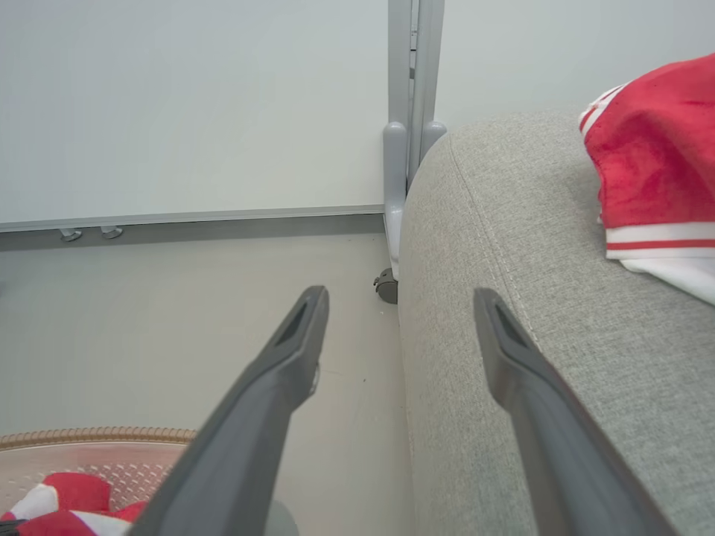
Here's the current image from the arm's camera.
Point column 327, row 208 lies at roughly 71.8 cm from the camera.
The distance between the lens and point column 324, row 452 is 44.7 cm.
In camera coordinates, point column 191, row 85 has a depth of 56.9 cm.
